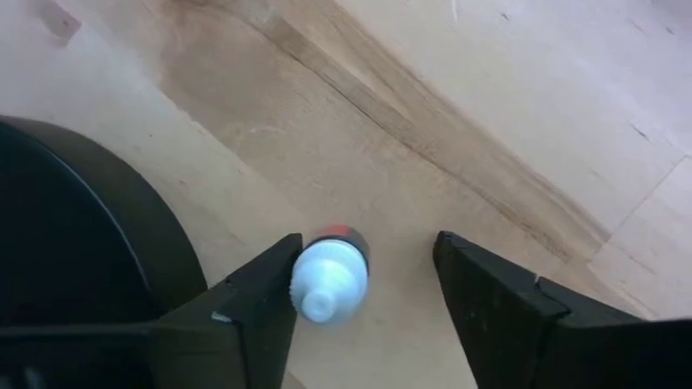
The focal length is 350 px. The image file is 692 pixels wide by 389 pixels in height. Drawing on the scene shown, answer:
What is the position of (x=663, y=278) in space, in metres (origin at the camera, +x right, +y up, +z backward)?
(0.095, -0.026, -0.104)

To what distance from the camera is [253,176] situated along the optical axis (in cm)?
11.4

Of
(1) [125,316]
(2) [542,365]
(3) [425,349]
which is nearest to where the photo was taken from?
(2) [542,365]

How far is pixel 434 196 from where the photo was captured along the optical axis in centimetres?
10.9

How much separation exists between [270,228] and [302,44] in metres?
0.059

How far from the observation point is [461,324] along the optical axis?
0.096m

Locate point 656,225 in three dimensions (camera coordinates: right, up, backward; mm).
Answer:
(92, -10, -103)

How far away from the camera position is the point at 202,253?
11.7 cm

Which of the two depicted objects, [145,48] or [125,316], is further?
[145,48]

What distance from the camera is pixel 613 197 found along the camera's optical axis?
0.104 meters

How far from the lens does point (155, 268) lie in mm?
94

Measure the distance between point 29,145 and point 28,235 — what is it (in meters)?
0.024

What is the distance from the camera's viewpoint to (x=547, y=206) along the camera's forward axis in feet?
0.348

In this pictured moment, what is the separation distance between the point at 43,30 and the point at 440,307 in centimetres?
16.1

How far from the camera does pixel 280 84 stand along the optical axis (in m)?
0.112

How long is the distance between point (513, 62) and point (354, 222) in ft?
0.224

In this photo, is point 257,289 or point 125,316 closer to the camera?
point 257,289
